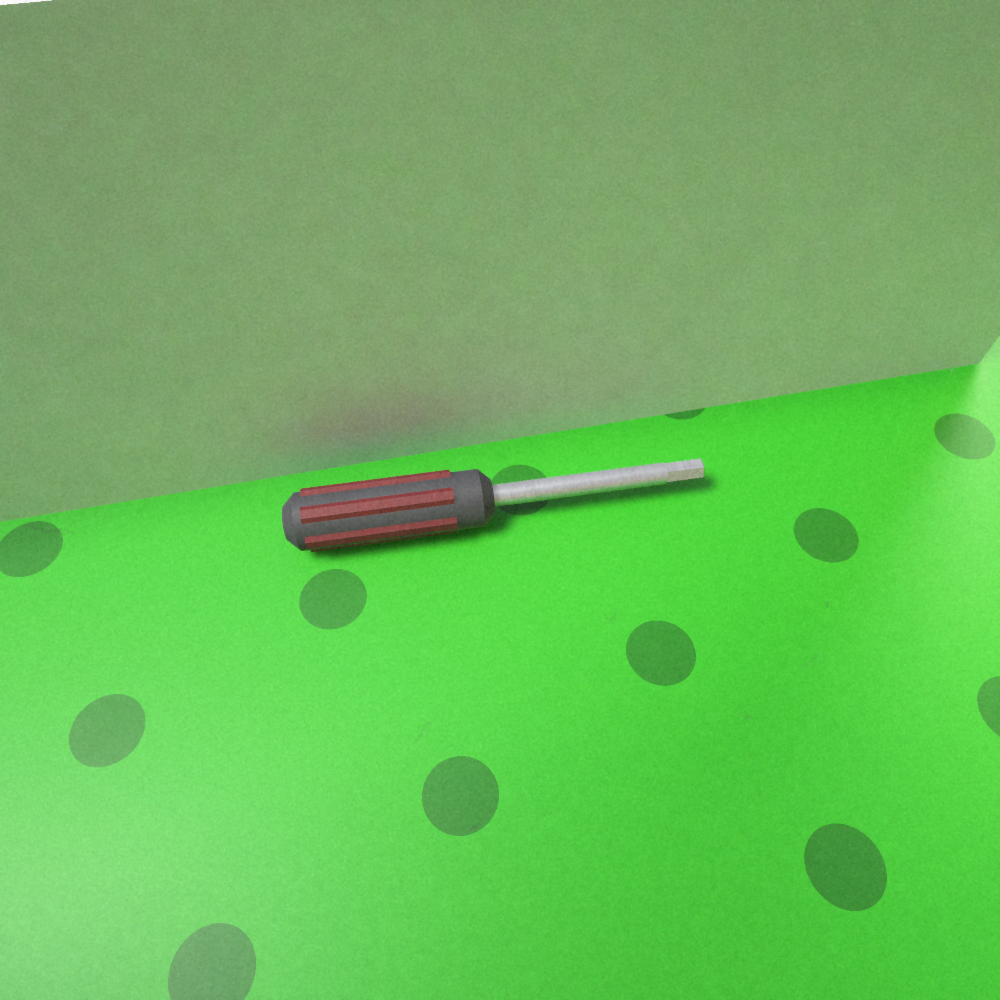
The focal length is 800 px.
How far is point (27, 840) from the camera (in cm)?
16.4
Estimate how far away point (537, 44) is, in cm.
13.4
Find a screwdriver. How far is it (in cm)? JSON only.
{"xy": [442, 502], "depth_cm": 19.4}
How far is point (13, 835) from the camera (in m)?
0.17
